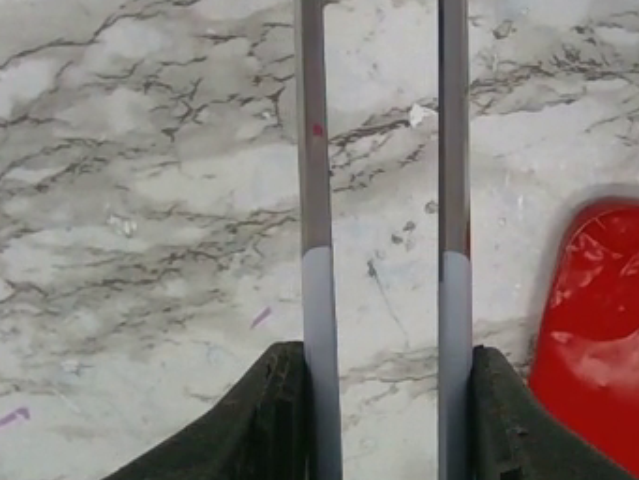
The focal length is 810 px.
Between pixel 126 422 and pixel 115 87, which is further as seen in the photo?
pixel 126 422

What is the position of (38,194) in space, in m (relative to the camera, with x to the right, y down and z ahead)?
(-0.106, -0.017, 0.325)

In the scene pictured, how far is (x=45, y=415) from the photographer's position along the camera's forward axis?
0.363m

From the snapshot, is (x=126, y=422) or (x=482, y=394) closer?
(x=482, y=394)

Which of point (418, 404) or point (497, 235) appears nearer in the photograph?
point (497, 235)

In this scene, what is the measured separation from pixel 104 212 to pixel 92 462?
0.119m

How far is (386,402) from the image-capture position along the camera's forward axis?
35.2cm

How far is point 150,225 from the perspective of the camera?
1.077 feet

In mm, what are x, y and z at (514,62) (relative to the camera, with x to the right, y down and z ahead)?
(72, -65, 296)

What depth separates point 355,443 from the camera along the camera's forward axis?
1.186 feet

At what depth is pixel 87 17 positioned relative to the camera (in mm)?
300

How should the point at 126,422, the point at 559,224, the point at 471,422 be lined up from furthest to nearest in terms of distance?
the point at 126,422
the point at 559,224
the point at 471,422

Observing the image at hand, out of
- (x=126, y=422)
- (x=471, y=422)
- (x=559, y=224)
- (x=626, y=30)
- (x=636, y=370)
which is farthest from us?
(x=126, y=422)

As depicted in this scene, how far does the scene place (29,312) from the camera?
345 millimetres

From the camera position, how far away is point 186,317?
0.342 metres

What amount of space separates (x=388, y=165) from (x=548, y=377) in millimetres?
117

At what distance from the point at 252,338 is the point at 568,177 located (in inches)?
5.71

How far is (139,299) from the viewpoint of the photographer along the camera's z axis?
1.116 ft

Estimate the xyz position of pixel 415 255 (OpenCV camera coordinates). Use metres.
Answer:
(0.039, 0.007, 0.327)

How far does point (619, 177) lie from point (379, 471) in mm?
168

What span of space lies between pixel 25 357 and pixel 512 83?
0.227 meters

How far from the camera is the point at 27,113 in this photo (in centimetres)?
31.4

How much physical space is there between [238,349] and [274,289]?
0.032 meters
